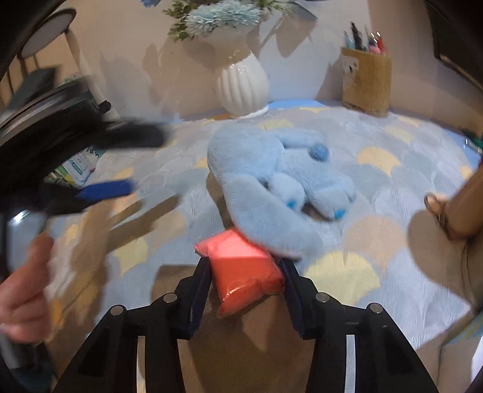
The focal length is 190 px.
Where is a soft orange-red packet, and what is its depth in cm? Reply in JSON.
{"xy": [241, 269], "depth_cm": 10.2}
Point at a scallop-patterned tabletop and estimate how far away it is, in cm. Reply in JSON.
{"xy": [377, 193], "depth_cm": 13.6}
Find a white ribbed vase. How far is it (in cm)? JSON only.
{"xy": [243, 88], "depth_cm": 23.4}
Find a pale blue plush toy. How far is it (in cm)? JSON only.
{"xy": [272, 181], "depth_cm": 12.3}
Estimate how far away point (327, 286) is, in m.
0.107
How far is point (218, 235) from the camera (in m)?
0.119
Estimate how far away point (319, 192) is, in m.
0.123
